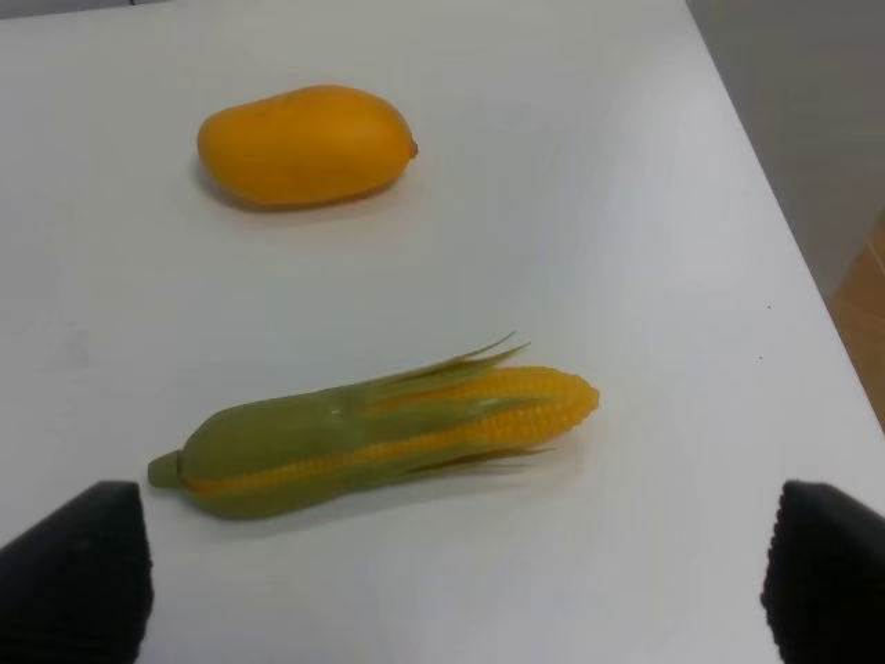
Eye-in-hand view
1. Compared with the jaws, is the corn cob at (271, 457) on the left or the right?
left
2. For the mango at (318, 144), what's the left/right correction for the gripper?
68 millimetres left
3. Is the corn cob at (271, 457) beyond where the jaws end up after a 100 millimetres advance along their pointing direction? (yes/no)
yes
